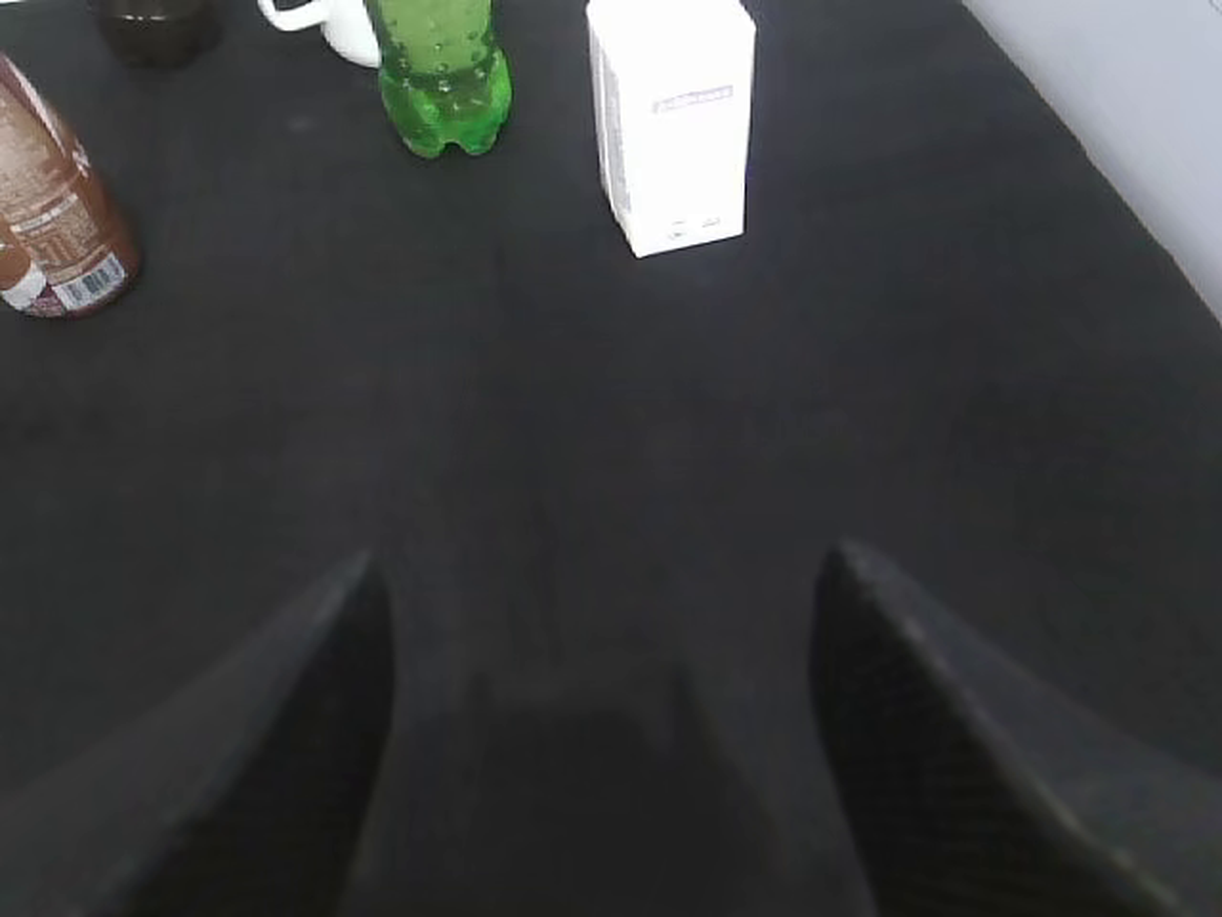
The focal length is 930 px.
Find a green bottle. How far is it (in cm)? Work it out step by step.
Location: (447, 90)
Endpoints: (381, 83), (506, 64)
Size in the image = √((506 - 381)² + (83 - 64)²) = 126 px
Actual size ≈ 5.4 cm
Depth = focal length × actual size / size in the image = 930 × 5.4 / 126 = 39.9 cm
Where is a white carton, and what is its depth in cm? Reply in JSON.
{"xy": [673, 62], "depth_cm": 32.2}
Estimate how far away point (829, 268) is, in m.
0.370
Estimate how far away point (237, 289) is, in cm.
38.7
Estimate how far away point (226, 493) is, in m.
0.331
